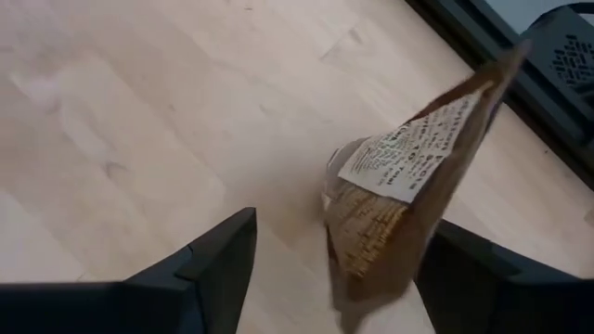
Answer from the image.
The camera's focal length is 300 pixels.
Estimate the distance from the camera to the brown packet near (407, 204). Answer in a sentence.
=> The photo places the brown packet near (407, 204) at a depth of 7.1 cm.
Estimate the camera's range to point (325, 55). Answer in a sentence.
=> Measured from the camera, point (325, 55) is 18.2 cm away.
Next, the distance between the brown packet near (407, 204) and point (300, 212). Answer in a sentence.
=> In the real scene, the brown packet near (407, 204) and point (300, 212) are separated by 11.2 cm, point to point.
